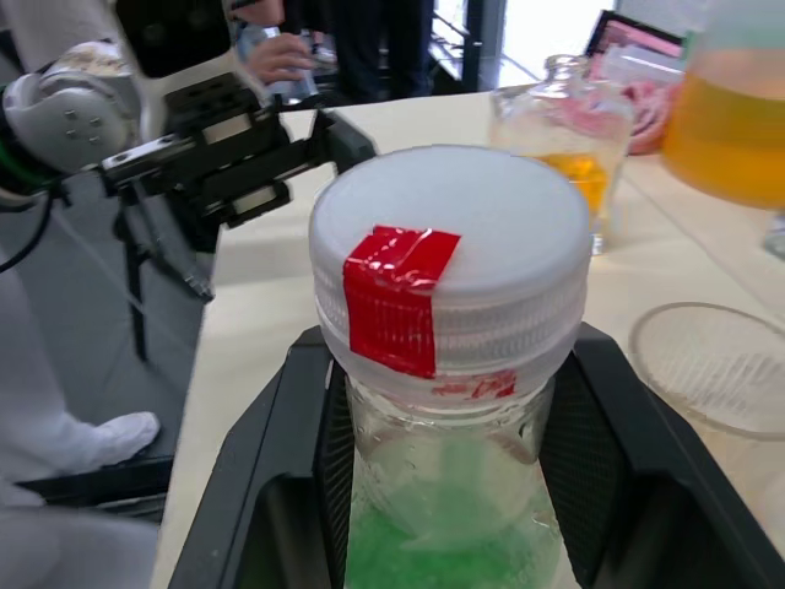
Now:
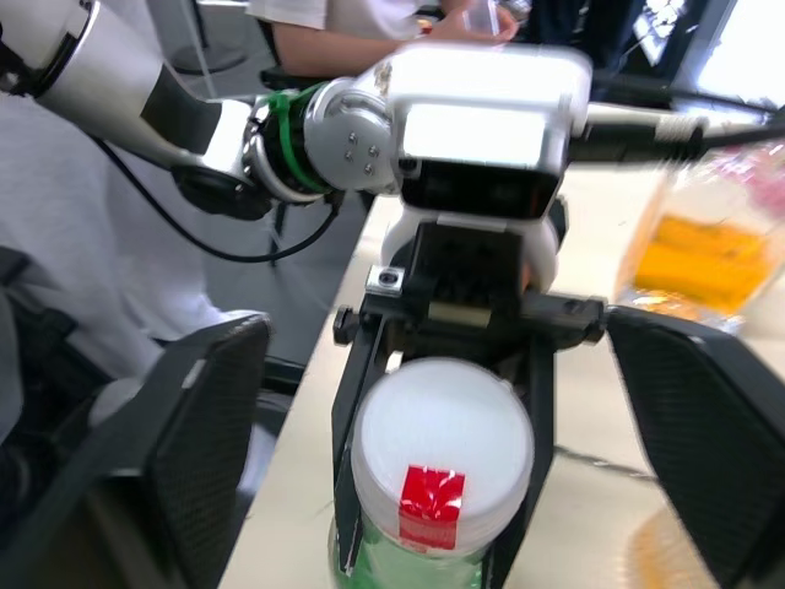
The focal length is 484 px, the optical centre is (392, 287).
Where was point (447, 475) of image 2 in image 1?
moved
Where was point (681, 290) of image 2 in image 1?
hidden
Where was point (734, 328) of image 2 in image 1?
[597, 247]
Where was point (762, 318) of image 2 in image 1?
[615, 234]
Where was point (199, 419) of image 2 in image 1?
on the gripper
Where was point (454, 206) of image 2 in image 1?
moved
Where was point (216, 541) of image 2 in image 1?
on the gripper
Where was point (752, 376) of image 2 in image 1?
on the gripper
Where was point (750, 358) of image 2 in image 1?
on the gripper
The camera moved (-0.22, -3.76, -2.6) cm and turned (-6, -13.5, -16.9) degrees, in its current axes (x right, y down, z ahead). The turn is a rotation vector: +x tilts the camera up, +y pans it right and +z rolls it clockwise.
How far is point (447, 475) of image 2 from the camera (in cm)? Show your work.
Match in image 1: it moved, so can't triangulate
Estimated depth ≈ 9.4 cm
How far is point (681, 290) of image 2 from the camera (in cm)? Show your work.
Match in image 1: hidden, so can't triangulate
Estimated depth ≈ 34.7 cm
